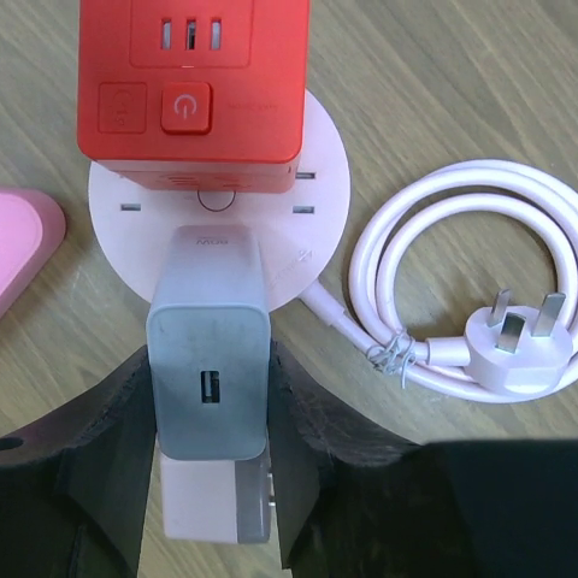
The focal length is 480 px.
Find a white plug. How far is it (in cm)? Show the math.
Location: (520, 349)
Edge pixels: (518, 306), (518, 395)
Apparent size = 395 - 306 = 89 px
Actual size: about 3.5 cm
Distance = focal length * actual size / apparent size = 480 * 3.5 / 89 = 18.9 cm
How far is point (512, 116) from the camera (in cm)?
19.7
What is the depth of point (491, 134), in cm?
19.8
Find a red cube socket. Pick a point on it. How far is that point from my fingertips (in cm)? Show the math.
Where the fingertips would meet: at (213, 354), depth: about 14.9 cm
Red cube socket: at (192, 84), depth: about 11.5 cm
Forward = object depth - fingertip depth = 11.5 - 14.9 = -3.4 cm
Right of the fingertips: about -0.4 cm
Down from the fingertips: about -6.9 cm
Total distance = sqrt(forward^2 + right^2 + down^2) = sqrt((-3.4)^2 + (-0.4)^2 + (-6.9)^2) = 7.7 cm
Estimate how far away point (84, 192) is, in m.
0.21
